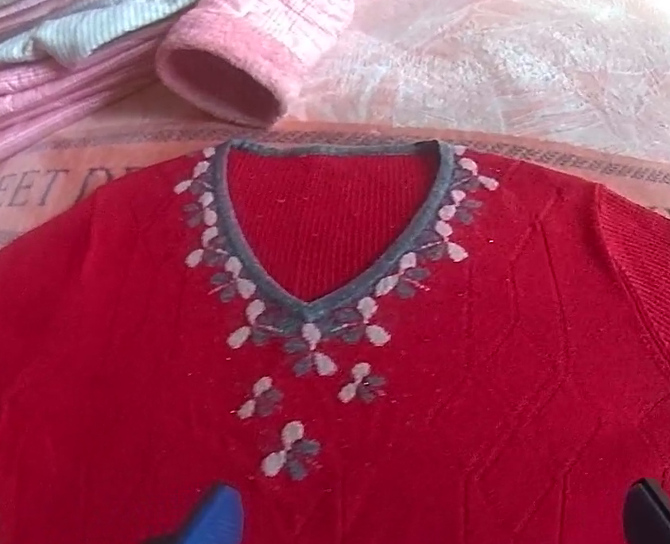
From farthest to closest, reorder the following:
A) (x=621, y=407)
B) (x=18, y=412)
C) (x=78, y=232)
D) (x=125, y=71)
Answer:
(x=125, y=71) > (x=78, y=232) > (x=18, y=412) > (x=621, y=407)

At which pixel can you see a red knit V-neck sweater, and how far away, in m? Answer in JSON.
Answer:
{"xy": [433, 440], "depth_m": 0.229}

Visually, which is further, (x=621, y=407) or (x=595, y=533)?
(x=621, y=407)

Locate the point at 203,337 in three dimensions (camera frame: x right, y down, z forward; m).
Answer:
(-0.079, 0.037, 0.282)

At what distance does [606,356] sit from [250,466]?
20.4 cm

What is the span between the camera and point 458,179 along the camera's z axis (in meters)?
0.317

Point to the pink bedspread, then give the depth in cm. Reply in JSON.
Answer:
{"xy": [592, 67], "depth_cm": 40.2}

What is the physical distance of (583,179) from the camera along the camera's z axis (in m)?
0.309

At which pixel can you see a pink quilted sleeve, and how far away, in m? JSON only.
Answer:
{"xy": [250, 51], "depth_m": 0.329}

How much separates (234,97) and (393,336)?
9.50 inches

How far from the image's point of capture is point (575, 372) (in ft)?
0.780

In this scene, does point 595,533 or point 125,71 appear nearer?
point 595,533

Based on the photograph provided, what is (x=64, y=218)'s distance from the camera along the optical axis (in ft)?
1.156

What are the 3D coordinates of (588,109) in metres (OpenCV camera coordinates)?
(0.209, -0.148, 0.364)

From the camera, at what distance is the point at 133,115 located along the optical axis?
41.9cm

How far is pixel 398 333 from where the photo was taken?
0.868 feet

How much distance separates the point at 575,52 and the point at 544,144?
0.169 m

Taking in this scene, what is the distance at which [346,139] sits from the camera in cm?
35.9

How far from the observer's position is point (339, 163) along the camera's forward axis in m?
0.340

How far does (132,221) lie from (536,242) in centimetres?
28.1
